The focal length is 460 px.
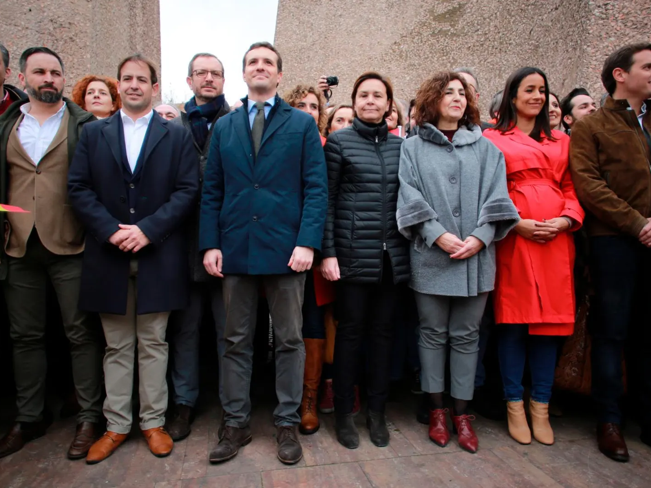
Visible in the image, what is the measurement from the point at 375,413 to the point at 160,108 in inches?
125

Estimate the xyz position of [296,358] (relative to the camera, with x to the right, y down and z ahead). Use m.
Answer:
(-0.16, 0.64, 2.60)

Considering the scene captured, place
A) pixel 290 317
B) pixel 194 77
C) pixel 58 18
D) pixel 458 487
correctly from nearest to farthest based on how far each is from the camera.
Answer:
pixel 458 487, pixel 290 317, pixel 194 77, pixel 58 18

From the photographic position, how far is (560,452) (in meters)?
2.51

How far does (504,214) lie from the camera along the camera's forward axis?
8.22 feet

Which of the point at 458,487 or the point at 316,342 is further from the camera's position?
the point at 316,342

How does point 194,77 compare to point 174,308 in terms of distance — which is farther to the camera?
point 194,77

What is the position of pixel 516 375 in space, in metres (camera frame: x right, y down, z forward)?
(1.13, 0.78, 2.72)

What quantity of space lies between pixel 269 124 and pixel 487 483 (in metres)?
2.16

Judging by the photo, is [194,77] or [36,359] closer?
[36,359]

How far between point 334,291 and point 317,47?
25440 millimetres

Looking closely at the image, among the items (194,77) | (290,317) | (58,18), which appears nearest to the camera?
(290,317)

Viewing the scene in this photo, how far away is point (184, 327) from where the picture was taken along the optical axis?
285cm

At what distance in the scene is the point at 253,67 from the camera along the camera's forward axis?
2.66 metres

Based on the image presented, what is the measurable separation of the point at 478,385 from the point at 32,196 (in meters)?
2.92

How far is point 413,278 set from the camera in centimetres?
266

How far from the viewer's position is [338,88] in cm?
2429

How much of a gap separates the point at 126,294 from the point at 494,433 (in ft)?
7.42

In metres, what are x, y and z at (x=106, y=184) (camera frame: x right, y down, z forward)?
(-1.20, -0.33, 2.56)

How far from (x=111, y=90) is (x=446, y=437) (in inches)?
147

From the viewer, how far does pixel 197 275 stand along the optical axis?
2.70 m

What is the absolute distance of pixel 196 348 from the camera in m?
2.90

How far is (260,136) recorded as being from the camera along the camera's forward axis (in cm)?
263
